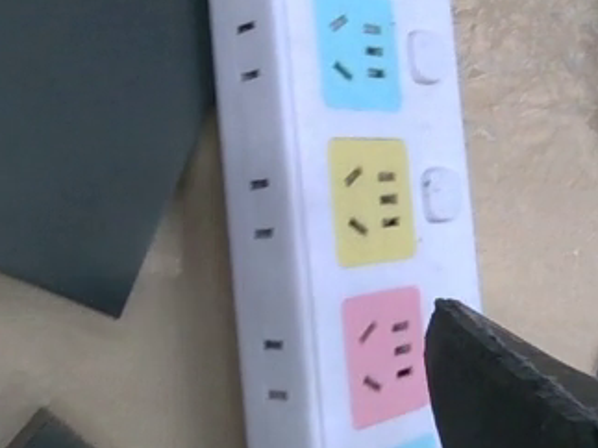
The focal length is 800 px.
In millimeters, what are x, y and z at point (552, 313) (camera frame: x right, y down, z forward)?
(89, 32, 293)

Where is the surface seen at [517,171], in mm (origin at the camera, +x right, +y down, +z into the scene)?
(77, -19, 291)

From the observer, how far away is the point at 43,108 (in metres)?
0.21

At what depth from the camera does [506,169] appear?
289mm

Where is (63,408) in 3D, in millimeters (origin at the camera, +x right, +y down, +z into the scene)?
(-70, 55, 234)

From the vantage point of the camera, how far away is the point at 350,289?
0.21m

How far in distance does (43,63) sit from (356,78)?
0.283 ft

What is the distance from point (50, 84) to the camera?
0.21 m

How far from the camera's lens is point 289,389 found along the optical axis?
20.4 centimetres

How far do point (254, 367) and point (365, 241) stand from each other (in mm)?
45

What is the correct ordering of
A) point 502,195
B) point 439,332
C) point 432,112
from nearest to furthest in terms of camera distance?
point 439,332 < point 432,112 < point 502,195

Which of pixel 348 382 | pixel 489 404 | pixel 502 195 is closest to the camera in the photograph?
pixel 489 404

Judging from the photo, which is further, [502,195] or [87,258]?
[502,195]

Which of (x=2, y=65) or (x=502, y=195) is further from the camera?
(x=502, y=195)

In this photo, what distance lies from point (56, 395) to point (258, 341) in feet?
0.22

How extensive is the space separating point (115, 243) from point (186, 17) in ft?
0.22

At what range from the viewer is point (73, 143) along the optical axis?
215mm

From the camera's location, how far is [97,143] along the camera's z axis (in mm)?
217

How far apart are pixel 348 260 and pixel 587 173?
0.434ft

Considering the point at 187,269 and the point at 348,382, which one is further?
the point at 187,269

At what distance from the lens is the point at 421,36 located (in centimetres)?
23.9

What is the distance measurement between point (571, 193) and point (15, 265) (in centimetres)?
19.7

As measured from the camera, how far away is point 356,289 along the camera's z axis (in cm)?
21.2
